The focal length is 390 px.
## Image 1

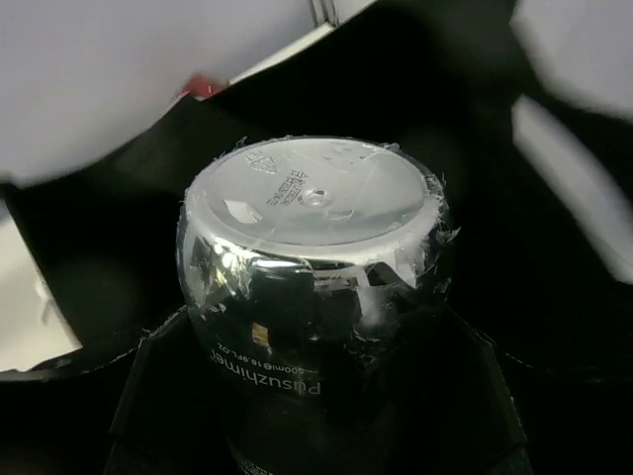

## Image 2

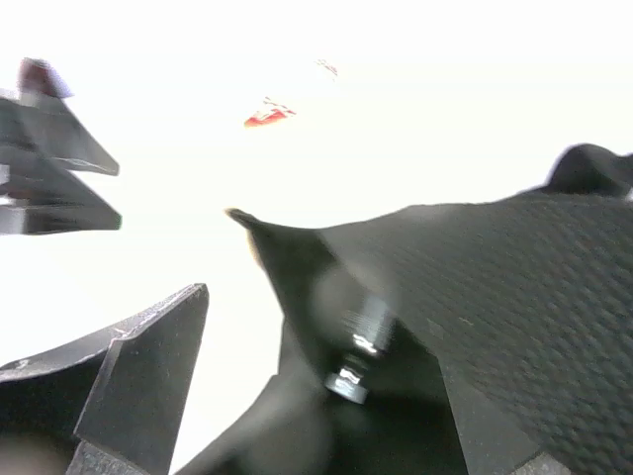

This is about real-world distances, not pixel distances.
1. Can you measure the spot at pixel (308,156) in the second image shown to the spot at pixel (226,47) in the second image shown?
Around 226 millimeters.
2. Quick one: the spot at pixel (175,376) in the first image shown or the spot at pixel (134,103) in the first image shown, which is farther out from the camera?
It would be the spot at pixel (134,103) in the first image shown.
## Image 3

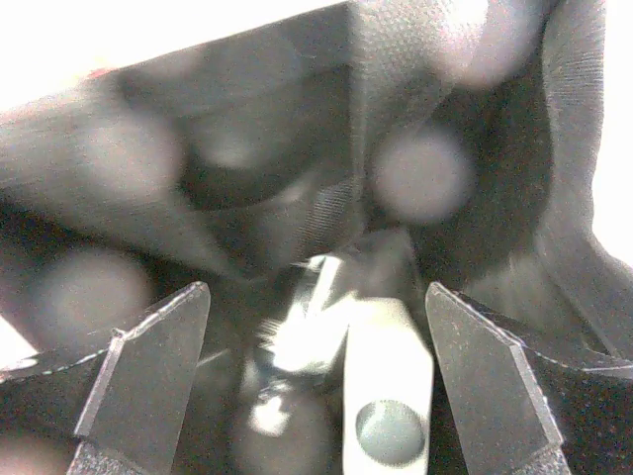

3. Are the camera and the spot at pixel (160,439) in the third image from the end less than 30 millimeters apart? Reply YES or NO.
NO
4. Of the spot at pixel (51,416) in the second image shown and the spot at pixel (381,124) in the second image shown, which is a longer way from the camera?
the spot at pixel (381,124) in the second image shown
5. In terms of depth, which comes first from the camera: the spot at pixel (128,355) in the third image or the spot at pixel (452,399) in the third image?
Going with the spot at pixel (128,355) in the third image.
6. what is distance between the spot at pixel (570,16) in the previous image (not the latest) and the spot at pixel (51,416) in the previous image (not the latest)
Straight line: 617 millimeters.
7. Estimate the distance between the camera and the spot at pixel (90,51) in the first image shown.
518 millimeters.
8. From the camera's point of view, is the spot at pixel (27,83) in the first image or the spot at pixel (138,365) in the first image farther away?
The more distant is the spot at pixel (27,83) in the first image.
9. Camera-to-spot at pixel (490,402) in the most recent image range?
About 95 millimeters.
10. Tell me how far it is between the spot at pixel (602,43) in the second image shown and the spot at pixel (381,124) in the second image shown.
Around 305 millimeters, point to point.
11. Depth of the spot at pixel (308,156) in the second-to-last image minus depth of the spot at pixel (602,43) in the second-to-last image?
by 185 millimeters
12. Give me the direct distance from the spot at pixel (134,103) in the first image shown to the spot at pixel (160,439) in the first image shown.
646 millimeters
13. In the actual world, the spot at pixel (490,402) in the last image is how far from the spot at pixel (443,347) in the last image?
Somewhere around 36 millimeters.
